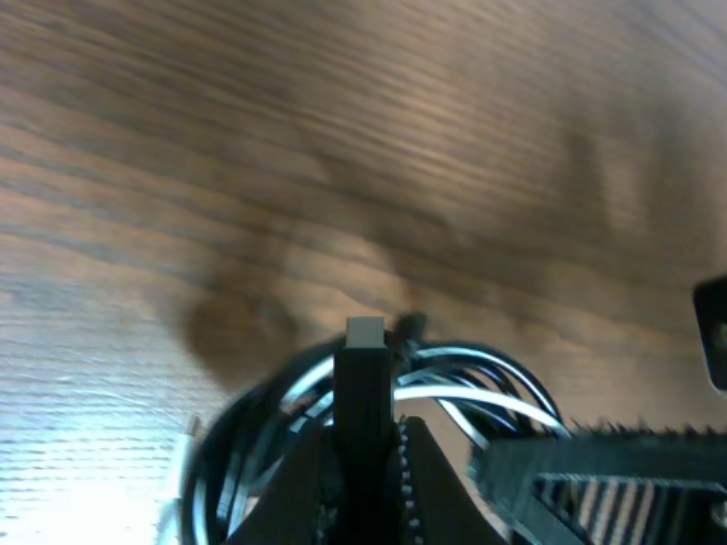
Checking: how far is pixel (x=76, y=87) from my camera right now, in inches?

6.6

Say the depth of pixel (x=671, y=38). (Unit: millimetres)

304

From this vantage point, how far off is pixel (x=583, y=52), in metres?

0.272

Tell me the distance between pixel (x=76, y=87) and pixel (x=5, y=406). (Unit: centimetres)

11.2

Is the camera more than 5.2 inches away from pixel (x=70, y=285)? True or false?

True

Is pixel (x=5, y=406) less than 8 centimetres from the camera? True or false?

False

